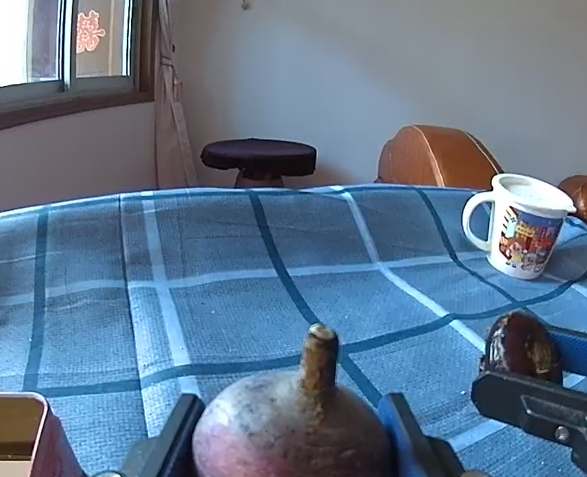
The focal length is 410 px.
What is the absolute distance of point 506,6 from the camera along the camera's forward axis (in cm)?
200.1

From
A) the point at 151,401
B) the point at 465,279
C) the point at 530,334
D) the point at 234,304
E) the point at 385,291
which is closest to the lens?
the point at 530,334

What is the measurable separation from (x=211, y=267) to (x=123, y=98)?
1.89 meters

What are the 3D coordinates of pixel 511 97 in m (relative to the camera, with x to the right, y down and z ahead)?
(1.341, -0.926, 2.204)

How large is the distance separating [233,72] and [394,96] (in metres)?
0.98

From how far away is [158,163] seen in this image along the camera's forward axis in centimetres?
233.2

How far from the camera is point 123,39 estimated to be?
1.94 m

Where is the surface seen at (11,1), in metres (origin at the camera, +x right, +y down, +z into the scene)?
(-1.041, -0.951, 1.085)

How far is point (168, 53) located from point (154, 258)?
2192 mm

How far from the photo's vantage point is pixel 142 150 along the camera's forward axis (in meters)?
2.15

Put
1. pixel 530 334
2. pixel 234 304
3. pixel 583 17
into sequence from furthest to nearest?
pixel 583 17
pixel 234 304
pixel 530 334

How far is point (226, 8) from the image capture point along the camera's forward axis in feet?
7.34

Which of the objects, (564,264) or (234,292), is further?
(564,264)

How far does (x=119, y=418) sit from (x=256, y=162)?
1885 mm

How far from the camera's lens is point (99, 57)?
186.0 cm

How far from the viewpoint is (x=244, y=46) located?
7.599 ft

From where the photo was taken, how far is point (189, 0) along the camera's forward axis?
7.313 ft

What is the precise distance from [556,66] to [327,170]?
1.69m

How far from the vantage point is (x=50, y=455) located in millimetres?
125

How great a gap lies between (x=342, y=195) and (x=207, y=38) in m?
2.31

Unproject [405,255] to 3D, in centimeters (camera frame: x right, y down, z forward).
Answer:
(11.7, 1.6, 41.9)

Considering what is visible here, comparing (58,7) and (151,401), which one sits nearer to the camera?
(151,401)

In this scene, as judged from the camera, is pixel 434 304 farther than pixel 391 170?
No
